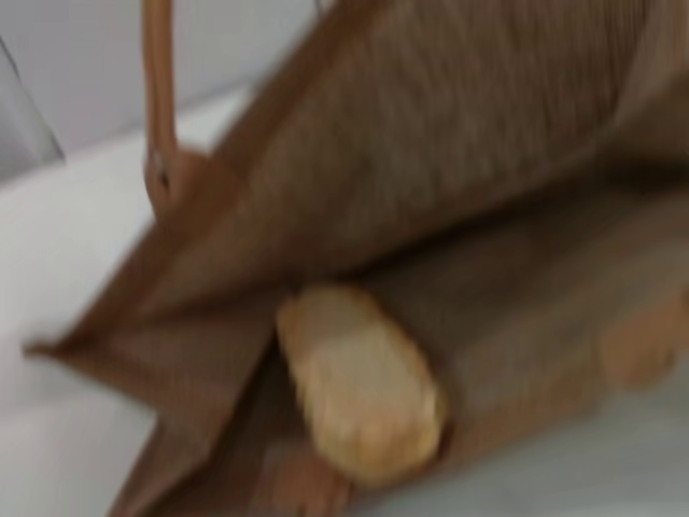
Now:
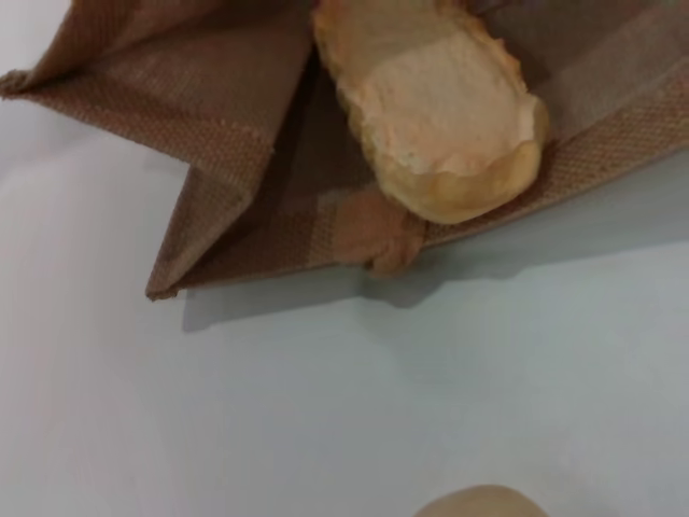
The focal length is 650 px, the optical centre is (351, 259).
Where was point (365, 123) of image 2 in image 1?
[308, 392]
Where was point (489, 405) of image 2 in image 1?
out of view
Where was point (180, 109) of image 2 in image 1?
[163, 374]
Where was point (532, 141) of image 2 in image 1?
[433, 419]
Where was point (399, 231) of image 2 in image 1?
[329, 485]
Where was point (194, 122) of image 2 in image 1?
[173, 384]
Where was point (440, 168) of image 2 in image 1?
[363, 433]
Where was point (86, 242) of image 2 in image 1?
[50, 486]
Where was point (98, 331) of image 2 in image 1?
out of view
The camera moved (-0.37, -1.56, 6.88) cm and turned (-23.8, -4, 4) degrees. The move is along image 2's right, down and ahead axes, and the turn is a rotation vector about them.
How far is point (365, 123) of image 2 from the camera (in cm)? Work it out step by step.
Match in image 1: (308, 392)
Lens distortion: small
Corrected for the turn = (308, 392) rotated by (23.8, 4, -4) degrees = (354, 119)
Shift in x = 354 - 365 = -11 px
Pixels from centre = 354 - 351 = 3 px
Depth = (focal length × move right - pixels from centre × move ahead) / shift = (650 × (-0.37) - 3 × 6.88) / (-11) = (-240.5 - 20.64) / (-11) = -261.14 / (-11) = 23.7 cm
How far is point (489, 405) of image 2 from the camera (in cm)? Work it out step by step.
Match in image 1: out of view, so can't triangulate
Estimated depth ≈ 22.7 cm
